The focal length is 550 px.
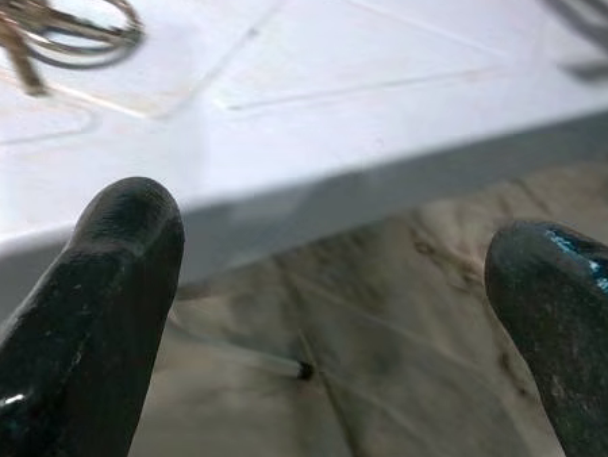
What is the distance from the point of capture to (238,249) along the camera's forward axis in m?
0.170

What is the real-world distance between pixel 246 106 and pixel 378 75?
6.2cm

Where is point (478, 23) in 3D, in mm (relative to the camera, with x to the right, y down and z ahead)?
(87, -102, 266)

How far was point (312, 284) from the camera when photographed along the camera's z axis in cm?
95.1

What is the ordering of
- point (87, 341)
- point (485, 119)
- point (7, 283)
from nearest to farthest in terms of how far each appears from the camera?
point (87, 341)
point (7, 283)
point (485, 119)

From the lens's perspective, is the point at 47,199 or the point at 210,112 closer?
the point at 47,199

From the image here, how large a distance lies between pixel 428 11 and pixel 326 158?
124 mm

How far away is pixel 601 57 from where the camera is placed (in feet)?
0.903

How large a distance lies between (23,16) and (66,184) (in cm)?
6.6

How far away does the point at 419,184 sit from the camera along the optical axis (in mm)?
198

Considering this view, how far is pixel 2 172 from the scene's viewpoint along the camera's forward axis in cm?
14.9

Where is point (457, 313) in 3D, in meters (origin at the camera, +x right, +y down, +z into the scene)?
(0.279, 0.154, 1.009)

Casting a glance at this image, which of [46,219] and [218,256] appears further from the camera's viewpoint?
[218,256]

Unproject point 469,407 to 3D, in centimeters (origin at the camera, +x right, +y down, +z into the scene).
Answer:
(27.3, 29.7, 92.1)

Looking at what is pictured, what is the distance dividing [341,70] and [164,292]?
14.4 cm

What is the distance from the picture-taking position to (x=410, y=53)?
9.15 inches

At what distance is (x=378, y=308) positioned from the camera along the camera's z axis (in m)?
0.964

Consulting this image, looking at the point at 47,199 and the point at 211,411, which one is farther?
the point at 211,411

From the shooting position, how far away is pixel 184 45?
197 mm

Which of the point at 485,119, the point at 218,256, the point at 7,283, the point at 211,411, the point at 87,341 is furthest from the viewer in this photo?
the point at 211,411

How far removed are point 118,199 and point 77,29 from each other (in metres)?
0.118

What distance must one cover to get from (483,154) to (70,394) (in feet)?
0.601

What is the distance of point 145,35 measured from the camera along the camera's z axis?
0.193 meters
